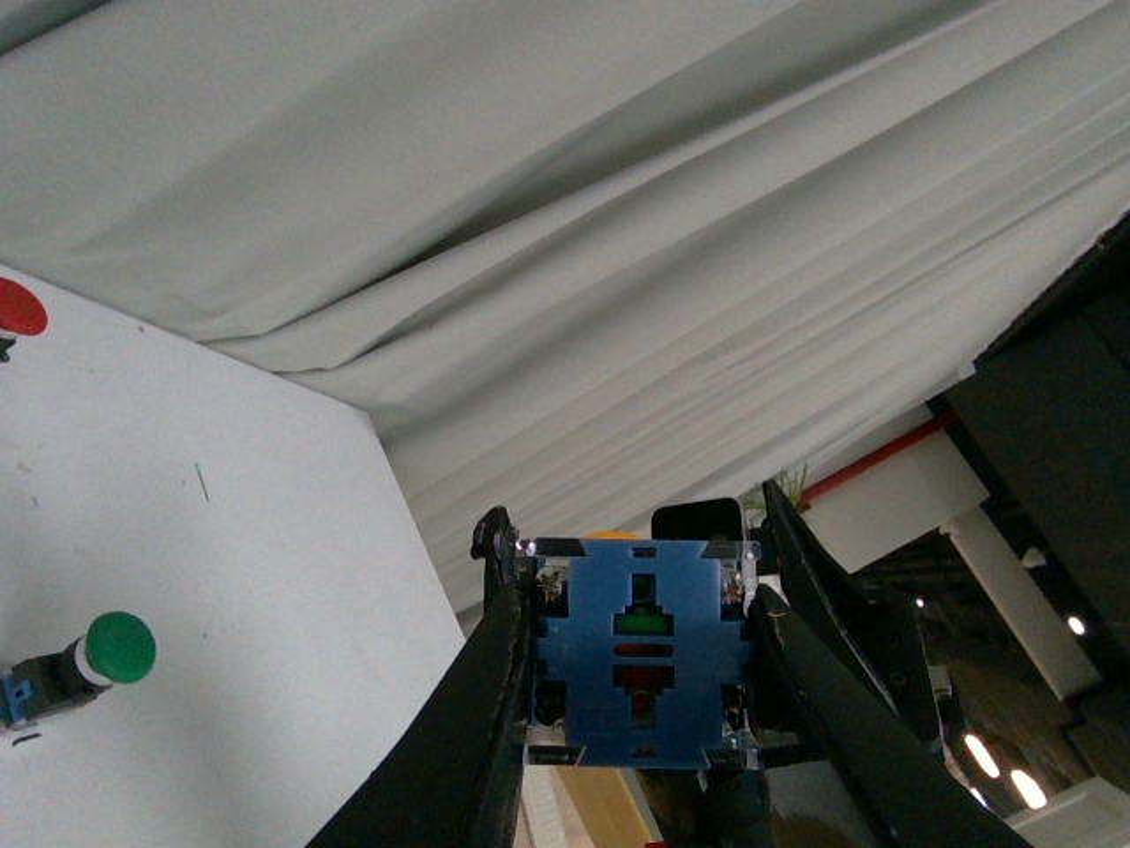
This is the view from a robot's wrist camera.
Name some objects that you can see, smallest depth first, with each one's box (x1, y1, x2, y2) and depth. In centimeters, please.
- green round cap: [85, 611, 157, 684], 34.6 cm
- red round cap: [0, 277, 48, 336], 40.1 cm
- white curtain: [0, 0, 1130, 610], 77.1 cm

